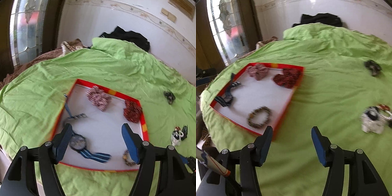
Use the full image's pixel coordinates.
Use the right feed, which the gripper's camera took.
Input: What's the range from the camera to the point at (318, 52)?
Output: Close to 47.4 cm.
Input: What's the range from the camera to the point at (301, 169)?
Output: Close to 12.7 cm.
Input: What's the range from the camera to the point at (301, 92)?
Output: Close to 27.2 cm.
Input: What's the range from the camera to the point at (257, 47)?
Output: Close to 61.0 cm.
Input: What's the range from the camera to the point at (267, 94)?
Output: Close to 26.3 cm.
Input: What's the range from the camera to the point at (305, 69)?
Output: Close to 36.1 cm.
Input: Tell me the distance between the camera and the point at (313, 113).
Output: The depth is 21.7 cm.
